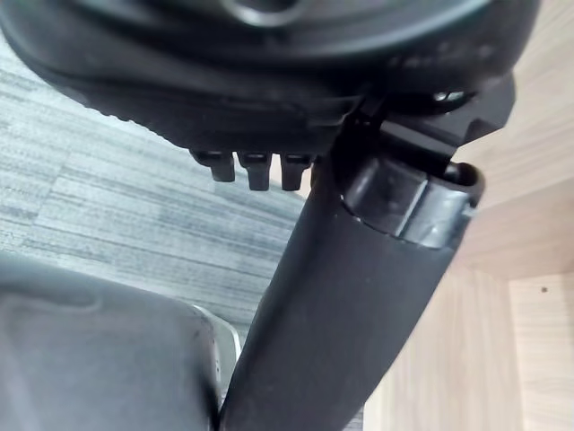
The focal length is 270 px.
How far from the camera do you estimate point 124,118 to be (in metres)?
0.062

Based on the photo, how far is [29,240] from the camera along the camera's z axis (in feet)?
1.303

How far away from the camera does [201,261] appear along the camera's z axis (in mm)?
480

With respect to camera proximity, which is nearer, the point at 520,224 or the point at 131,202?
the point at 520,224

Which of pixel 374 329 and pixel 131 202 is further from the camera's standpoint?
pixel 131 202

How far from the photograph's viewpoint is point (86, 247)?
0.423 metres

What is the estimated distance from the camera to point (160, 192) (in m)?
0.489

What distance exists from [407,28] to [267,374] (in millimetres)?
71

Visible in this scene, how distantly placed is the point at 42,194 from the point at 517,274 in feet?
3.084

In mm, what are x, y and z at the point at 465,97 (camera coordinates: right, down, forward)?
(34, -26, 54)

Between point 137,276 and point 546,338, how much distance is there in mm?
817

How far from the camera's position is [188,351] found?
7.2 cm

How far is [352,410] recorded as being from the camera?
6.4cm

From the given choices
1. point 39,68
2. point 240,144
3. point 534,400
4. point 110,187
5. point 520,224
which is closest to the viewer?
point 39,68

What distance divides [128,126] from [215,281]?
33.2 cm

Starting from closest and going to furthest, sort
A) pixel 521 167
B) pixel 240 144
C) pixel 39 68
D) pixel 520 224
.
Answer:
pixel 39 68 < pixel 240 144 < pixel 521 167 < pixel 520 224

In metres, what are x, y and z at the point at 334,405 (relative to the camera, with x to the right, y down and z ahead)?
(0.009, 0.041, 0.062)

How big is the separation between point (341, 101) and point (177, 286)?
47.3cm

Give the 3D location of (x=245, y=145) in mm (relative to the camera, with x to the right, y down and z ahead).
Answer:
(-16, -25, 82)

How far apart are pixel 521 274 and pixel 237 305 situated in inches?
24.96

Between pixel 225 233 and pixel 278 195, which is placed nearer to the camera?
pixel 225 233

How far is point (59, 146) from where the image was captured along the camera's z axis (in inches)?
17.65

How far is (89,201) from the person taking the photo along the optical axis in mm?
442
